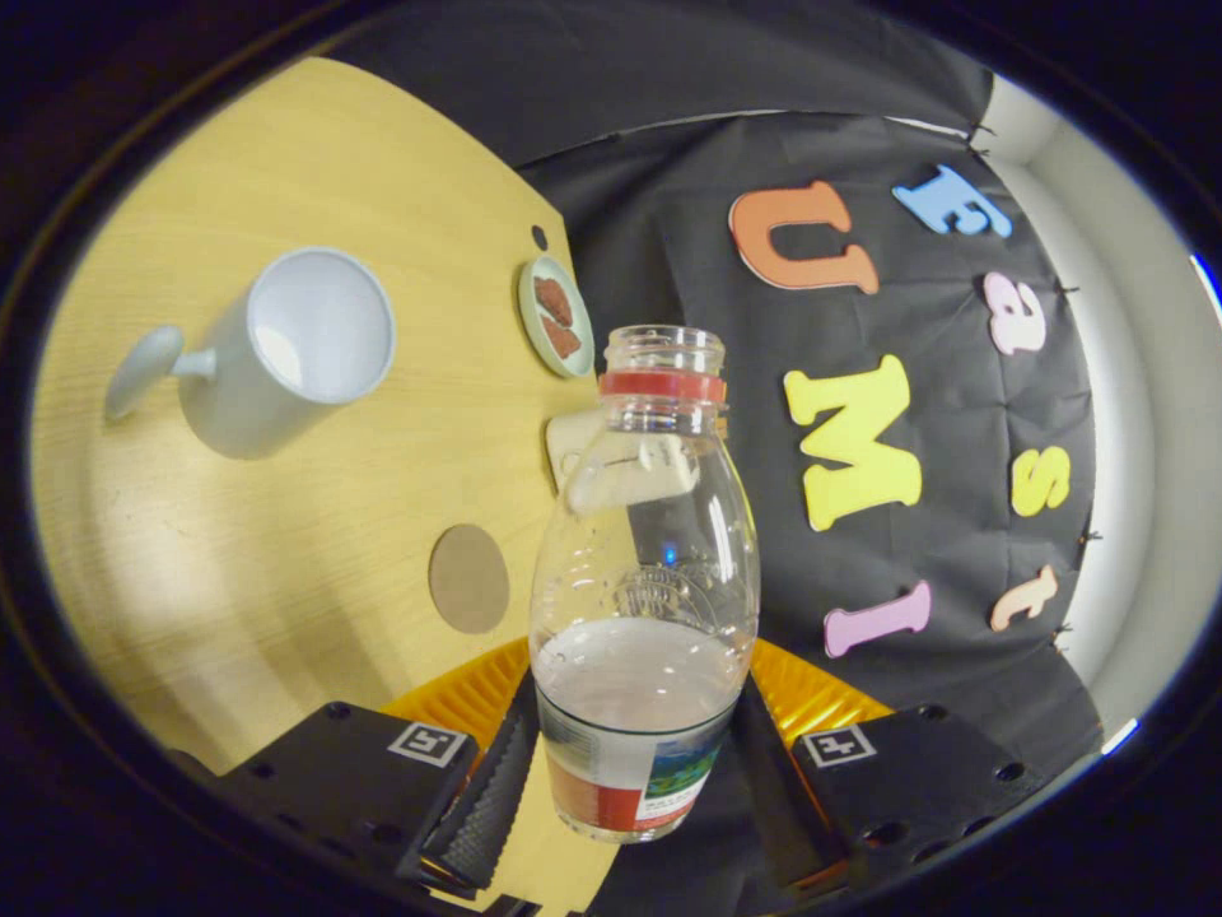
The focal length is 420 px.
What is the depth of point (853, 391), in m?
0.734
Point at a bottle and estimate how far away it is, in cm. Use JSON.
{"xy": [644, 600], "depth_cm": 8.8}
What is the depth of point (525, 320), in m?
0.481
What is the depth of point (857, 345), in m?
0.715
